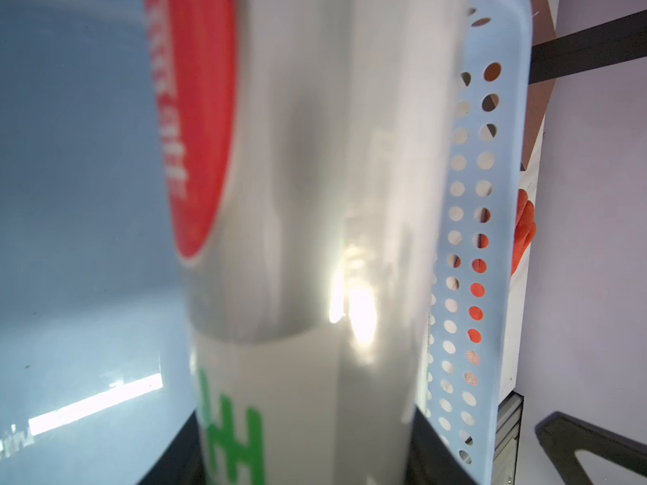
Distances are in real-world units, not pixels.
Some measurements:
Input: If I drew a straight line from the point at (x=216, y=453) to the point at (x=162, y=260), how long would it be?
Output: Roughly 9.0 centimetres.
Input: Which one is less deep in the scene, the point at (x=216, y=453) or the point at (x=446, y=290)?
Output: The point at (x=216, y=453), it seems.
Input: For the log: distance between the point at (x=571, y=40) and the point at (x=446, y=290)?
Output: Just about 27.6 centimetres.
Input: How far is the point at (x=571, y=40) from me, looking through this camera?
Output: Roughly 27.4 centimetres from the viewpoint.
